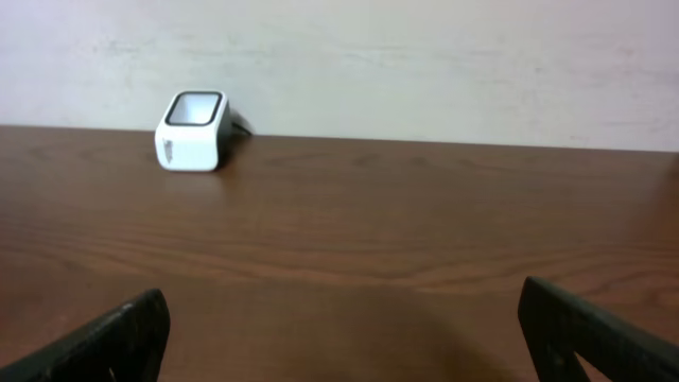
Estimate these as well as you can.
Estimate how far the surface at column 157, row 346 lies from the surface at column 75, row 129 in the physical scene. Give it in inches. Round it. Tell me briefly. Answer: roughly 28 in
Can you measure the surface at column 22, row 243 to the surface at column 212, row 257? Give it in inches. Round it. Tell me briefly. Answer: About 8 in.
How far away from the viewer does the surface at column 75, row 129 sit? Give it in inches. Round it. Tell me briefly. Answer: Somewhere near 25 in.
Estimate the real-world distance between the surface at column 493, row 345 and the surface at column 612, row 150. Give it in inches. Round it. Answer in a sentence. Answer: I get 20 in.
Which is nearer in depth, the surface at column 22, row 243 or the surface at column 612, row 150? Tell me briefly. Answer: Looks like the surface at column 22, row 243.
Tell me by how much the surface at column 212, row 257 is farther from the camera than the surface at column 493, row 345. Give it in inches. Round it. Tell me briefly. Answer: Roughly 3 in farther from the camera.
